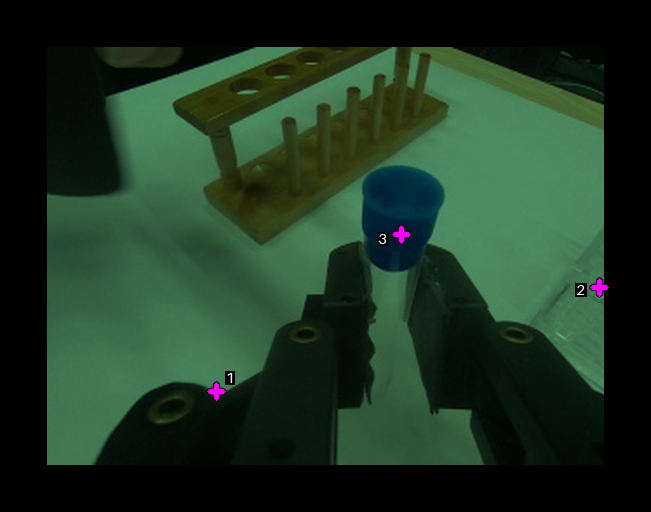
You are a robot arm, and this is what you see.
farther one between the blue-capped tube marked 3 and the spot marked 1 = spot marked 1
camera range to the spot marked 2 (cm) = 16.0
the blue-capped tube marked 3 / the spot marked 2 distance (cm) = 14.4
